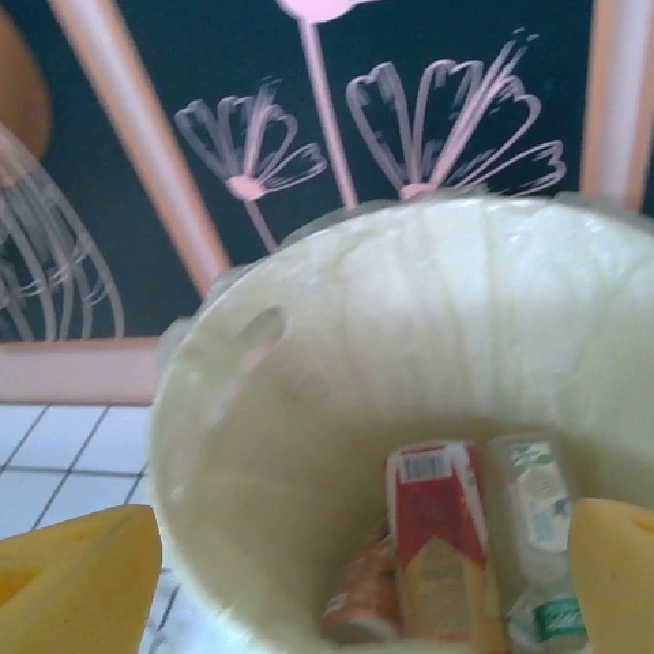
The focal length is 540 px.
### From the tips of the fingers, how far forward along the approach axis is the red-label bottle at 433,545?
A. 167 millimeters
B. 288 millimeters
A

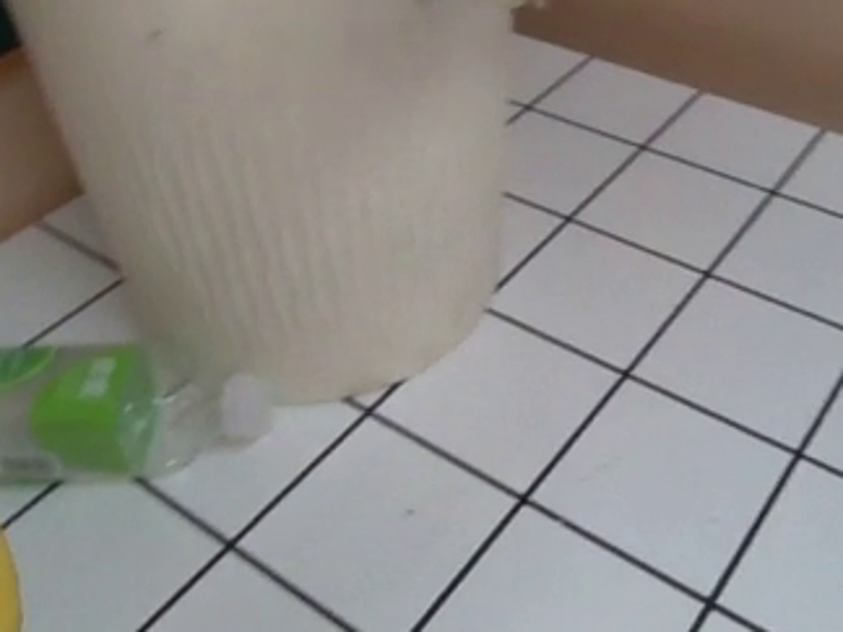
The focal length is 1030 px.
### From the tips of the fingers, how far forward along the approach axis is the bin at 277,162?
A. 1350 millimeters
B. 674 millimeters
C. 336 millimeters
C

